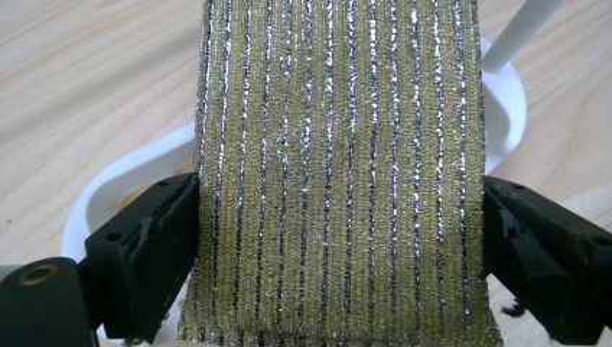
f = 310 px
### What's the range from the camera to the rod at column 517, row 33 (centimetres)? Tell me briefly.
9.0 centimeters from the camera.

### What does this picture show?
A black gripper holds a gold, ribbed fabric with silvery glittery stripes in front of a white tray-like object on a light wooden surface.

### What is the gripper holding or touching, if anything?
a striped, glittery fabric

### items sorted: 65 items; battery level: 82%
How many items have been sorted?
65 items

